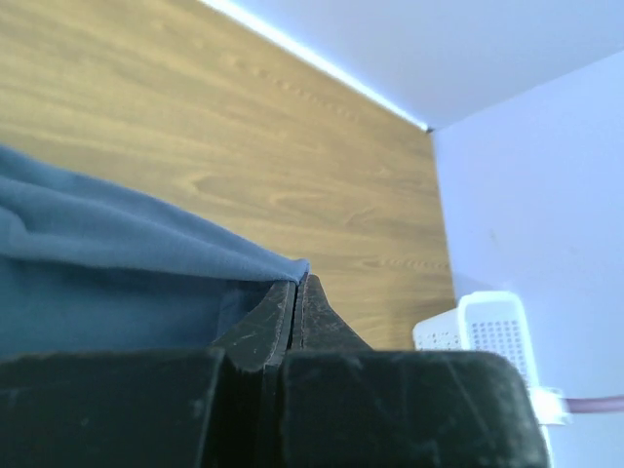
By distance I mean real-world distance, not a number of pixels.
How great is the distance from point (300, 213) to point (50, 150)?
274 millimetres

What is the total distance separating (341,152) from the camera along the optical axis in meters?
0.58

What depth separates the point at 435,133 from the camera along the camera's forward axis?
0.85m

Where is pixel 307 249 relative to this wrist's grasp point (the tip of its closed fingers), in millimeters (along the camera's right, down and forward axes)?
(-3, -4, 339)

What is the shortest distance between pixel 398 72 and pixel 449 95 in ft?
0.46

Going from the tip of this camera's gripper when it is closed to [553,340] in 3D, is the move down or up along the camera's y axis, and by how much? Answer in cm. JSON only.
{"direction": "down", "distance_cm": 16.1}

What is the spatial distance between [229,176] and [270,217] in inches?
2.68

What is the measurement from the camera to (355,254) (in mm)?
554

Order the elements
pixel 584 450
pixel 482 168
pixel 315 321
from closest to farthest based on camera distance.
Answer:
pixel 315 321
pixel 584 450
pixel 482 168

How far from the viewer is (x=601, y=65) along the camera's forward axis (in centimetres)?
64.0

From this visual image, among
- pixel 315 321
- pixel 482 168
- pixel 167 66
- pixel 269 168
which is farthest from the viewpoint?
pixel 482 168

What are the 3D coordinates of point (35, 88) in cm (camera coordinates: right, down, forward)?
(-22.7, -12.3, 30.8)

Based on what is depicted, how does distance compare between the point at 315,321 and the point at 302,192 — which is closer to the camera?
the point at 315,321

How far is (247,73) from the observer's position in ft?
1.57

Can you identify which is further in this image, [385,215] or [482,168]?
[482,168]

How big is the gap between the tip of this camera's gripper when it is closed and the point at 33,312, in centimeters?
20.1

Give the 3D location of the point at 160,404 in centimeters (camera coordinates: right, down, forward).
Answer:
(-1.3, 1.3, 3.1)

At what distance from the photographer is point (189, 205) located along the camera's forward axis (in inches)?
15.10

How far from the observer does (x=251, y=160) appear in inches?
17.85

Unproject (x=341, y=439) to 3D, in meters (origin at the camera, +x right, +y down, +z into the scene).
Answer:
(0.002, 0.016, 0.029)

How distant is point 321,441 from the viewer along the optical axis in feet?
0.10

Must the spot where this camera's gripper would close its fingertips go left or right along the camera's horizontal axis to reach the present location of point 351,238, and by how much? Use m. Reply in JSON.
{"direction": "right", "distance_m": 0.059}

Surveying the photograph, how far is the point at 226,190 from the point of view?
0.42 m

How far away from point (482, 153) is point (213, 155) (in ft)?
1.93

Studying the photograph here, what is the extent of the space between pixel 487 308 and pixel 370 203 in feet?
0.92

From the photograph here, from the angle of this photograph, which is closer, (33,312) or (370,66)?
(33,312)

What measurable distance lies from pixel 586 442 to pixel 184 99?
30.96 inches
